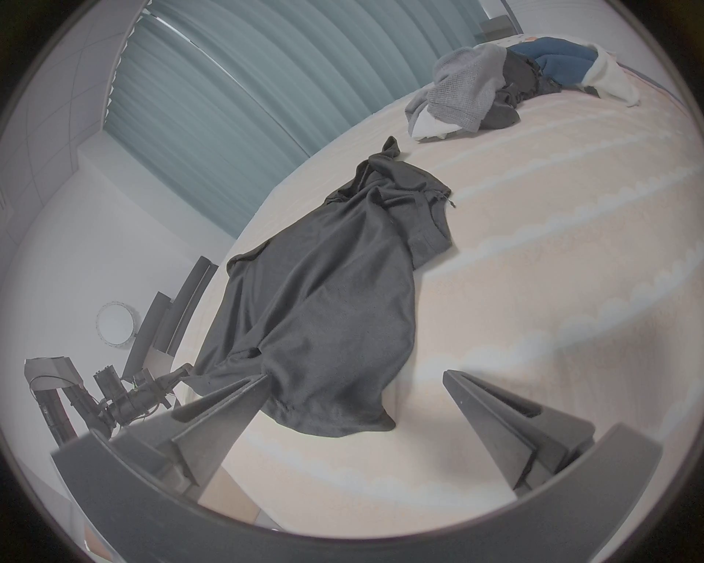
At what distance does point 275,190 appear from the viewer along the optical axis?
1.194 meters

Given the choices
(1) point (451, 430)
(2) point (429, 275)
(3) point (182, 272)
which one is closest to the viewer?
(1) point (451, 430)

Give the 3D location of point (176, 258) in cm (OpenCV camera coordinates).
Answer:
(-210.6, -27.5, 178.1)

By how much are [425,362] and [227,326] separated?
0.362 metres

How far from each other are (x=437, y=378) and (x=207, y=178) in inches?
96.94

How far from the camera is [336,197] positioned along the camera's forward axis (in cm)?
29.9

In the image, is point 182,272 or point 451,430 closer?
point 451,430

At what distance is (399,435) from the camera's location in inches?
3.62

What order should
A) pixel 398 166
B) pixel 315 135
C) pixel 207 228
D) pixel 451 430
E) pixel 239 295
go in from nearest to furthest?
pixel 451 430 → pixel 398 166 → pixel 239 295 → pixel 315 135 → pixel 207 228

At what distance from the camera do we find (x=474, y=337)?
9.9 centimetres

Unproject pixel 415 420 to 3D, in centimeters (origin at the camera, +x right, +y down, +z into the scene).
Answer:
(3.8, 8.1, 9.2)

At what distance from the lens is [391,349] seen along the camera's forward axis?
0.128 m

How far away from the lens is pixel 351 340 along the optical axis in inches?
5.99

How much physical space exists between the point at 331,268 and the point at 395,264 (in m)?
0.076

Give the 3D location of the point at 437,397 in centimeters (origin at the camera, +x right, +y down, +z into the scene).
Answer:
(5.0, 6.7, 9.3)

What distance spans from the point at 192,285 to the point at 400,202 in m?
2.482

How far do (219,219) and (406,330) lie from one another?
2.739 m

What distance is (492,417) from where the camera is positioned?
4.8 centimetres

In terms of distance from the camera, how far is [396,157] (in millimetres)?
289

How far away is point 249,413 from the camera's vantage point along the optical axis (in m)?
0.068

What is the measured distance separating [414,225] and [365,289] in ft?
0.251

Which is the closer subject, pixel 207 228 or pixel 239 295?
pixel 239 295

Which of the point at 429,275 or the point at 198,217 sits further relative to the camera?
the point at 198,217
